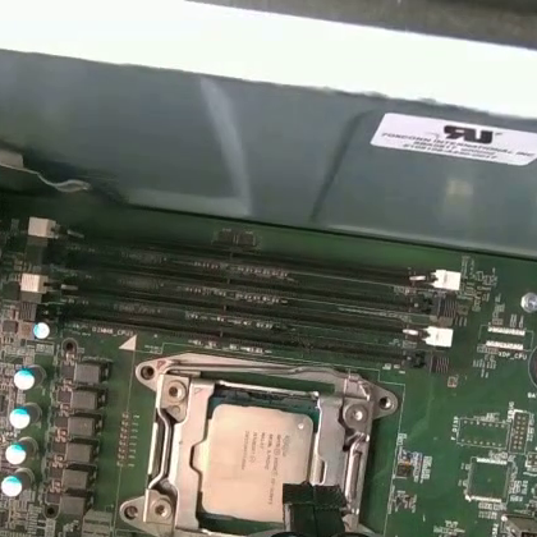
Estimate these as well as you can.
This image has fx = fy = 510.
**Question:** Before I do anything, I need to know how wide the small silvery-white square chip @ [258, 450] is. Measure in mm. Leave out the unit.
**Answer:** 43

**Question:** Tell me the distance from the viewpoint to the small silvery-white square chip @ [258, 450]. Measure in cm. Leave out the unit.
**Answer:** 19.4

